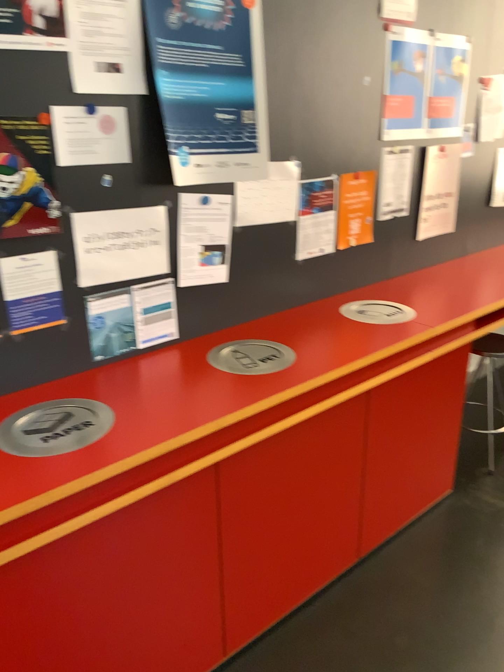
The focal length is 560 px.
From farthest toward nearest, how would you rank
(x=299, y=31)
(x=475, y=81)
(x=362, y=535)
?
1. (x=475, y=81)
2. (x=362, y=535)
3. (x=299, y=31)

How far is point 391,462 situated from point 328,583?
0.49m

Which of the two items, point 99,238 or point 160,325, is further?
point 160,325

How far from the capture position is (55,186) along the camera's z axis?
1.47m

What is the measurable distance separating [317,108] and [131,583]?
5.41 feet

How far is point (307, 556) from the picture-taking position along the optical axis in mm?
1881

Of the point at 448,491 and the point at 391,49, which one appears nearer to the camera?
the point at 391,49

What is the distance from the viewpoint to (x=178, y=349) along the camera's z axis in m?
1.84

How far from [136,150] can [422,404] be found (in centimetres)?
135

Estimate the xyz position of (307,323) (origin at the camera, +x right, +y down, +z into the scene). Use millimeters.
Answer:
(205, -47, 2066)

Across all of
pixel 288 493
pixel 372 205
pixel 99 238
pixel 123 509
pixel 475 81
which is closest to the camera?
pixel 123 509

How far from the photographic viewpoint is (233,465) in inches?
59.5

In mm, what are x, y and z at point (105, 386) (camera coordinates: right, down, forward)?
(-420, 143, 1597)

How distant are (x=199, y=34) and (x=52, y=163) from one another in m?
0.59

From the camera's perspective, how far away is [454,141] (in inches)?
101

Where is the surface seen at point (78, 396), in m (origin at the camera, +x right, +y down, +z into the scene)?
(-0.48, 0.17, 1.54)

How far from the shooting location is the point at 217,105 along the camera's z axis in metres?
1.72

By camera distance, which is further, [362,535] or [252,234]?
[362,535]

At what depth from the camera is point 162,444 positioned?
1327 millimetres

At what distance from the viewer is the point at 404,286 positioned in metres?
2.44

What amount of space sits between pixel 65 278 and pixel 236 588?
3.40 feet

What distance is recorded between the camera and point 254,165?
186 cm

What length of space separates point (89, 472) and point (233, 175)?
1059 mm
